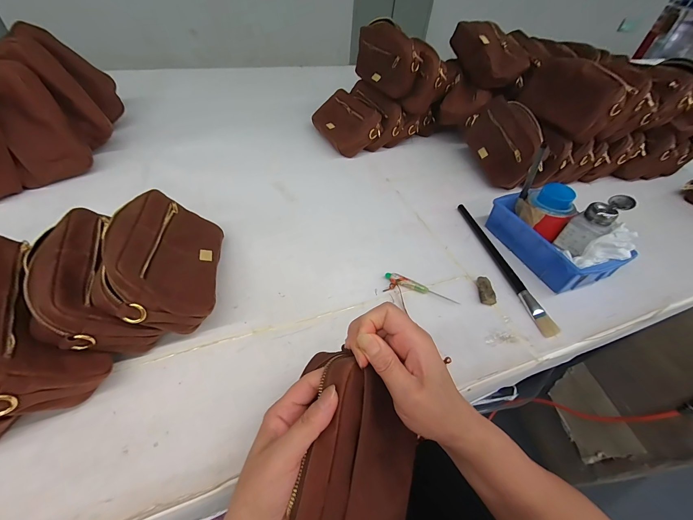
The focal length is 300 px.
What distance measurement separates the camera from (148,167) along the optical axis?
0.664 metres

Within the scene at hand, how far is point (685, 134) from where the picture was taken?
0.720 metres

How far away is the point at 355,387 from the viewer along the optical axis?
0.811ft

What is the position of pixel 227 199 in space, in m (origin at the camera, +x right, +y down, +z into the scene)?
(-0.247, -0.125, 0.625)

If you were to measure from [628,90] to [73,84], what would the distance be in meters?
1.124

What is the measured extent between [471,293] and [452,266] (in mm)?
64

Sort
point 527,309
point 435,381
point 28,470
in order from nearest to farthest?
point 435,381, point 28,470, point 527,309

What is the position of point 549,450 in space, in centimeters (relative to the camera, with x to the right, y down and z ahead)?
(70.5, 66.0, 104.5)

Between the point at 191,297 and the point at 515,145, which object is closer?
the point at 191,297

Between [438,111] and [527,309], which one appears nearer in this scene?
[527,309]

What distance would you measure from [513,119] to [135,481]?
847 mm

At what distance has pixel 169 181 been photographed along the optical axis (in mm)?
652

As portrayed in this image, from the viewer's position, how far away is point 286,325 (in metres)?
0.416

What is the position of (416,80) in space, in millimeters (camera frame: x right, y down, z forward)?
(164, -420, 704)

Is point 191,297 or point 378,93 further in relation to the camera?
point 378,93

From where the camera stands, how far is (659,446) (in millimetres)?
657

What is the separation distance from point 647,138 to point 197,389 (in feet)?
3.543

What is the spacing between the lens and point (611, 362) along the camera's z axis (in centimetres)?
74.1

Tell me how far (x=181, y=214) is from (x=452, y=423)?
43.4cm

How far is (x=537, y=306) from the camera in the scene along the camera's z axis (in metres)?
0.454

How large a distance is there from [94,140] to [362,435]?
2.633 ft

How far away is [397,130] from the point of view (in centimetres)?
75.4

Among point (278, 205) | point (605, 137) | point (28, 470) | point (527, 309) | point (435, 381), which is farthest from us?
point (605, 137)
